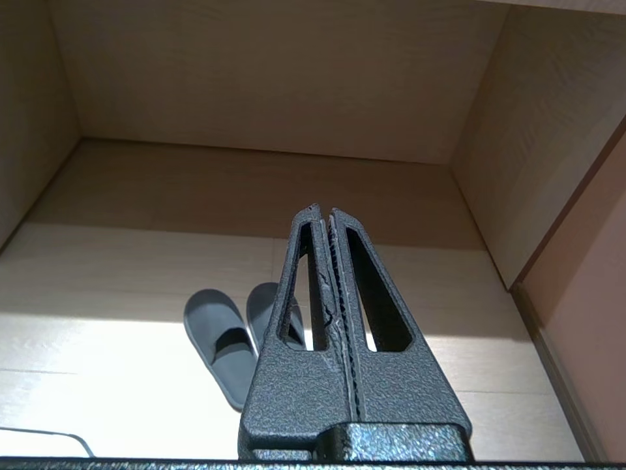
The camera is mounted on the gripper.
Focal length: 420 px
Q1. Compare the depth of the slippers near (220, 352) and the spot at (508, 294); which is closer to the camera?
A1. The slippers near (220, 352).

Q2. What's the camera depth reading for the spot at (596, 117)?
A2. Approx. 763 mm.

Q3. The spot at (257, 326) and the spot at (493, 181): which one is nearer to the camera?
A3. The spot at (257, 326).

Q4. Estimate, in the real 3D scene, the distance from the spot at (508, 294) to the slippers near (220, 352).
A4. Approx. 682 mm.

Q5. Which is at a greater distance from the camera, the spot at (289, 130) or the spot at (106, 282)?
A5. The spot at (289, 130).

